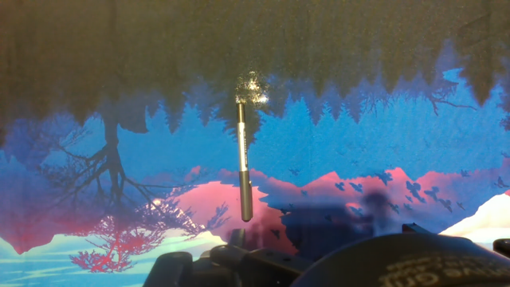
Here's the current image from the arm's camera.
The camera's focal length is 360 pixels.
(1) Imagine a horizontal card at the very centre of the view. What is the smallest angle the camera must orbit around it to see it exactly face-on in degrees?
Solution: 1
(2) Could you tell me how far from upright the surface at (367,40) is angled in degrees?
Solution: 90
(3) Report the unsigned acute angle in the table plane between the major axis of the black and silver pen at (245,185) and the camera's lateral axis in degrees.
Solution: 85
